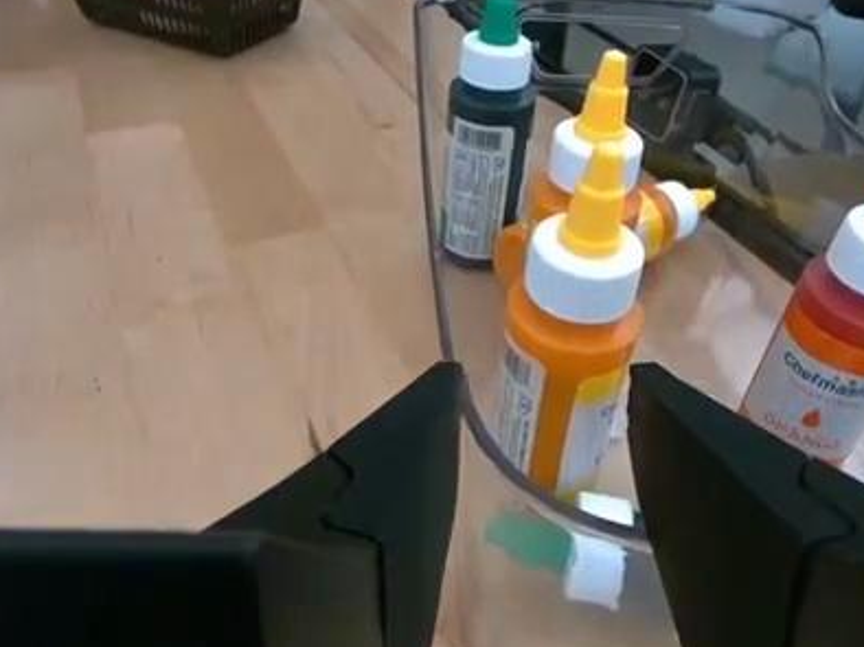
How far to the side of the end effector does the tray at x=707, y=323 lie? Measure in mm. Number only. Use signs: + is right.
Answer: 90
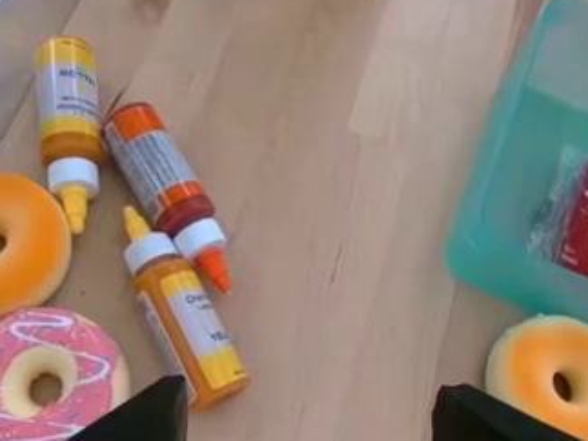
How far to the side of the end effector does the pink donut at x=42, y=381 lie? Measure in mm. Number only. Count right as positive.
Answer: -121
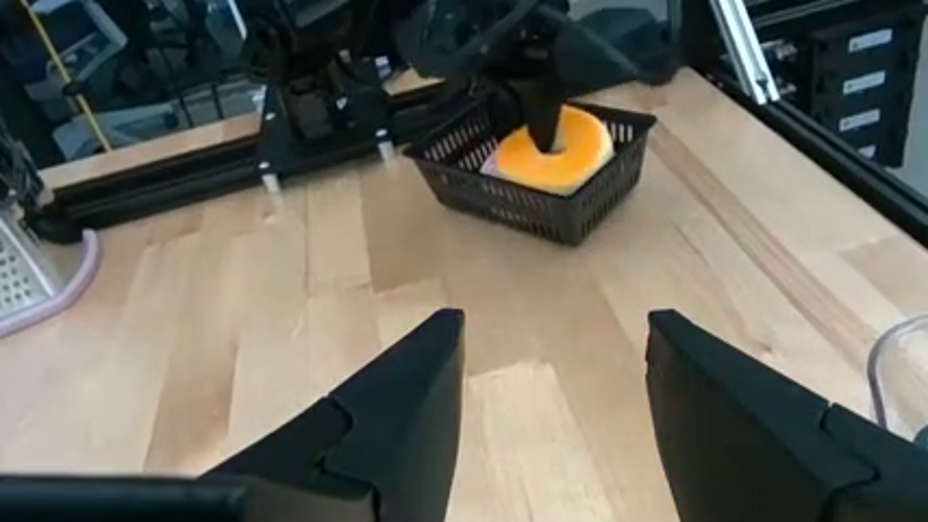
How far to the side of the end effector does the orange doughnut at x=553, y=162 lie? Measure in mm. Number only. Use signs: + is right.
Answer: 33
